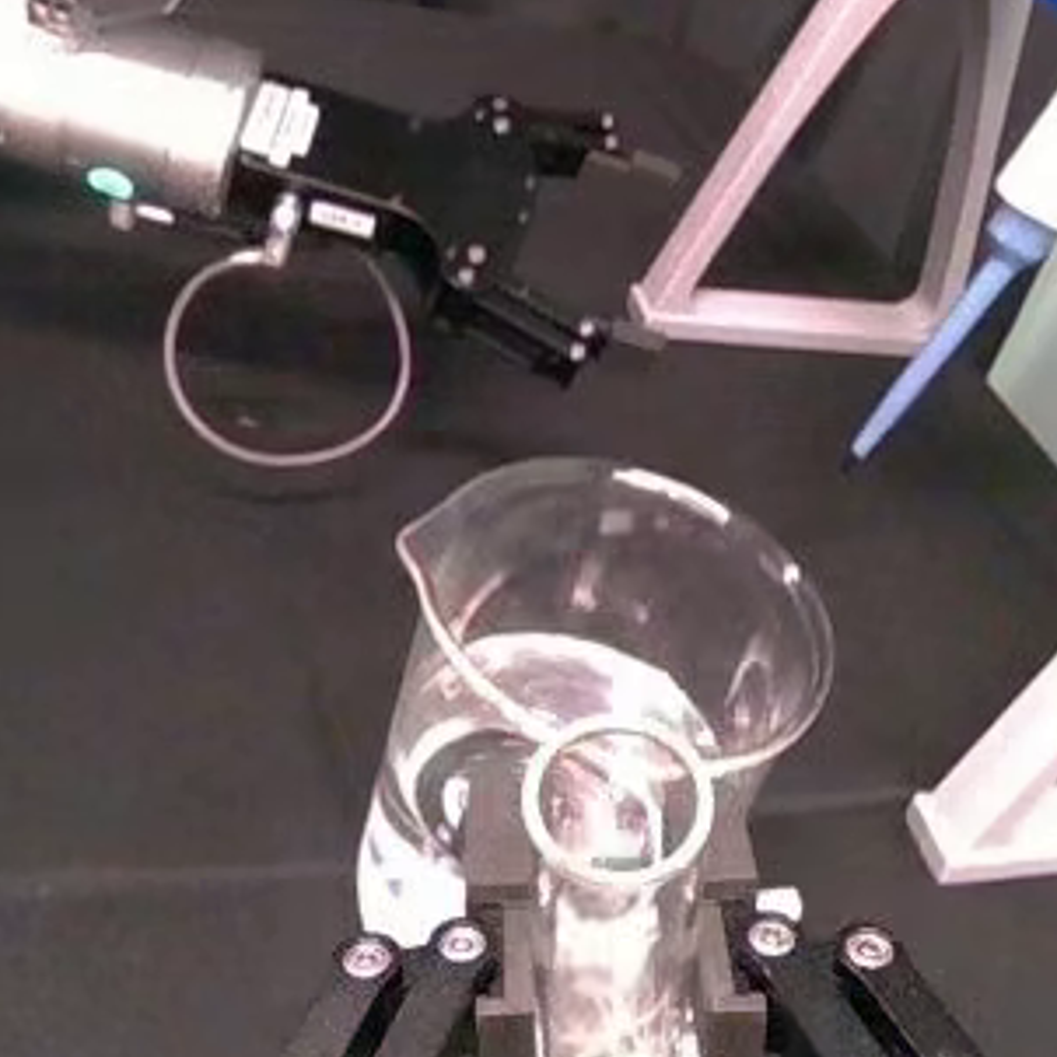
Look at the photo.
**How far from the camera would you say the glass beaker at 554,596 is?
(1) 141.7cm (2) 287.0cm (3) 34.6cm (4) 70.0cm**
(3)

